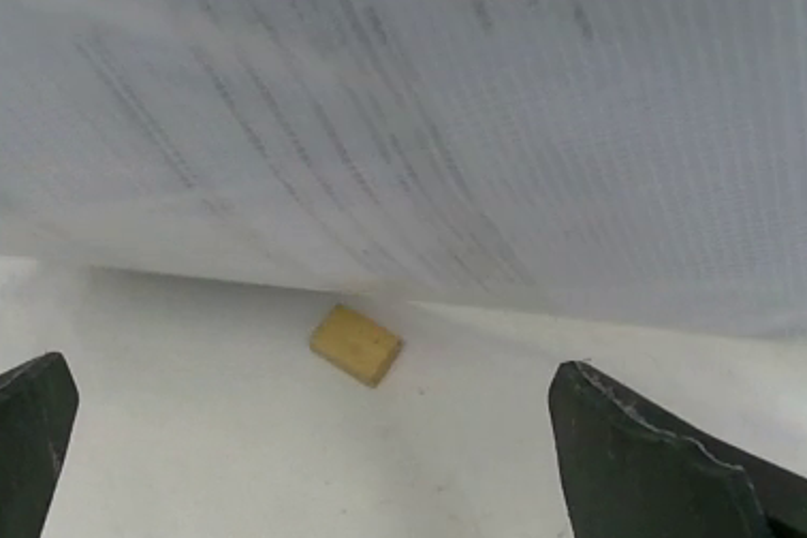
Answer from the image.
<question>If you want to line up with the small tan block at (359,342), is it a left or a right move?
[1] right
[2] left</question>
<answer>[1]</answer>
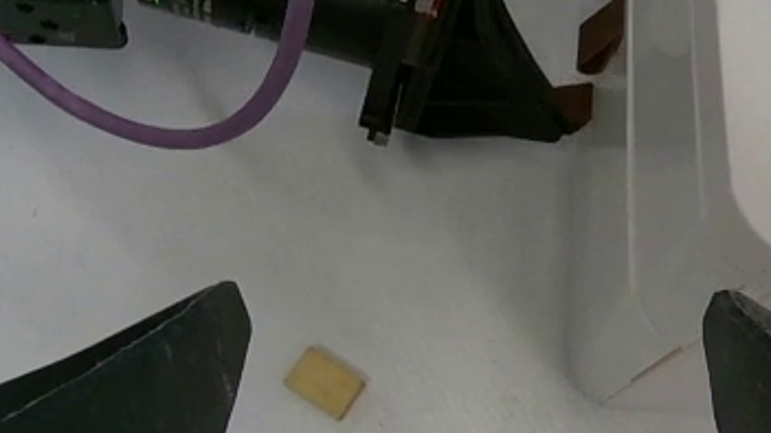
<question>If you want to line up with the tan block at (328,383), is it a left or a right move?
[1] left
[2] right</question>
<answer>[1]</answer>
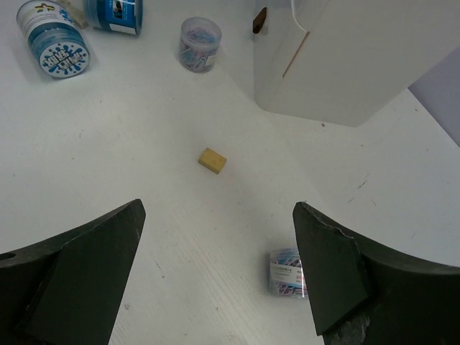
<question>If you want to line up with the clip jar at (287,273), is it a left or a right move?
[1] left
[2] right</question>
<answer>[2]</answer>
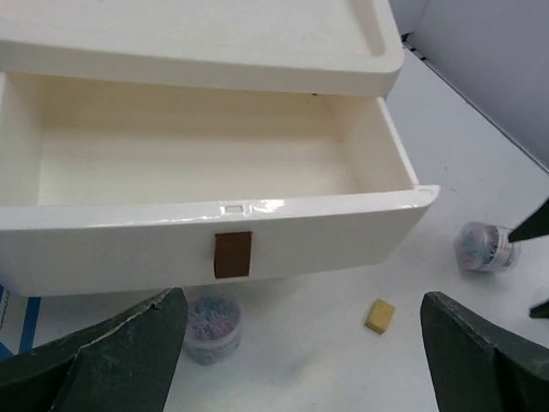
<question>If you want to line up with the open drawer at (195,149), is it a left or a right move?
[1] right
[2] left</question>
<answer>[2]</answer>
